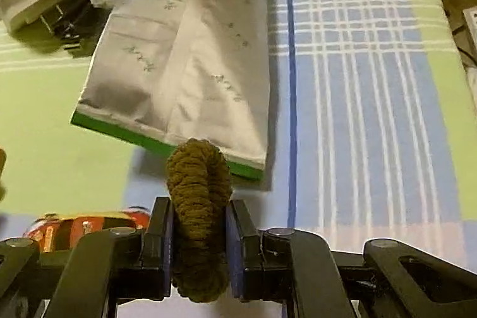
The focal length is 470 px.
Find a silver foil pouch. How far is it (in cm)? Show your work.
Location: (187, 53)
Endpoints: (112, 12), (269, 61)
Size in pixels = sqrt((269 - 112)^2 + (61 - 12)^2) = 164 px
True size: about 7.8 cm
Distance = focal length * true size / size in pixels = 470 * 7.8 / 164 = 22.4 cm
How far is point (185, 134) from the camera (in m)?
0.196
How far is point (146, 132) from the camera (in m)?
0.195
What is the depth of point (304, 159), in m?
0.205
